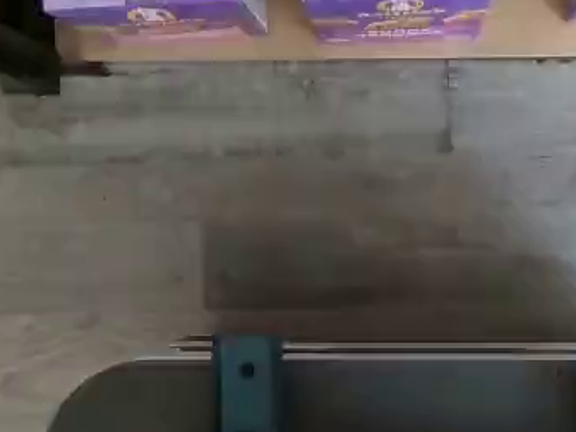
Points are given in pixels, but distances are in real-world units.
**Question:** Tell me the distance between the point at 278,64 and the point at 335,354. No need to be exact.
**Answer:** About 16 inches.

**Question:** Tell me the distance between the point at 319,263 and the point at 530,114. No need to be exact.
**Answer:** About 10 inches.

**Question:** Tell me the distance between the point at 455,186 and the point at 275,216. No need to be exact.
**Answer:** About 7 inches.

